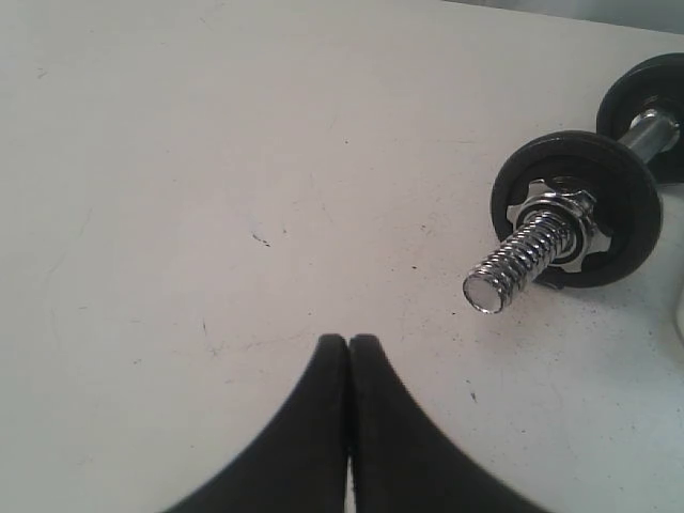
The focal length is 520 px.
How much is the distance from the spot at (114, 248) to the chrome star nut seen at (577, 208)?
Around 23.1 centimeters.
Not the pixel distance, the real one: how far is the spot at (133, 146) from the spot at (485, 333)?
Around 24.7 centimeters.
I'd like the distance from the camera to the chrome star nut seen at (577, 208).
Around 24.8 centimeters.
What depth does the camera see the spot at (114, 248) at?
Around 27.5 centimeters.
